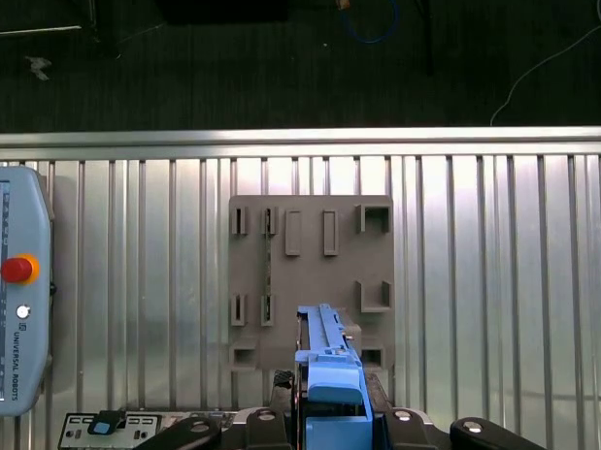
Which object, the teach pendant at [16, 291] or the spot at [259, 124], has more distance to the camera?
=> the spot at [259, 124]
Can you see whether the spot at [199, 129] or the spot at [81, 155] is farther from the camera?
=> the spot at [199, 129]
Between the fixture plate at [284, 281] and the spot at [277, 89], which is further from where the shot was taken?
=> the spot at [277, 89]
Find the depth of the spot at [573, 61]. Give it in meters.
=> 1.318 m
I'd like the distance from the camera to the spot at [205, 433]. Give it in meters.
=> 0.104 m
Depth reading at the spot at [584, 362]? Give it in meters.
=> 0.485 m
